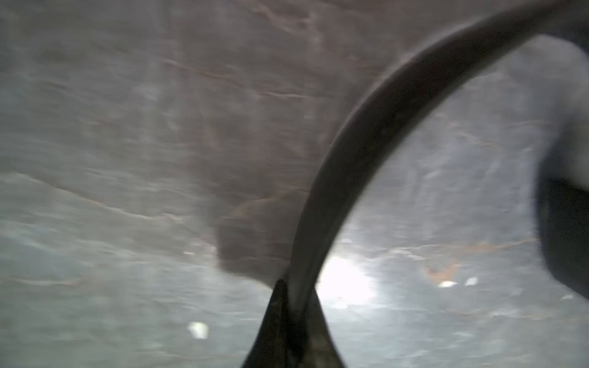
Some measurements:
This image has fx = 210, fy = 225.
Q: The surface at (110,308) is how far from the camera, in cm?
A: 9.1
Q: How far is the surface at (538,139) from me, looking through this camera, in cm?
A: 8.9
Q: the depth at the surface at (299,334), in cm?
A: 7.1
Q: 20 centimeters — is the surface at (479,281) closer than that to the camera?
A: yes
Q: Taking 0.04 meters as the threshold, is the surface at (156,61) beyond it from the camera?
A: yes
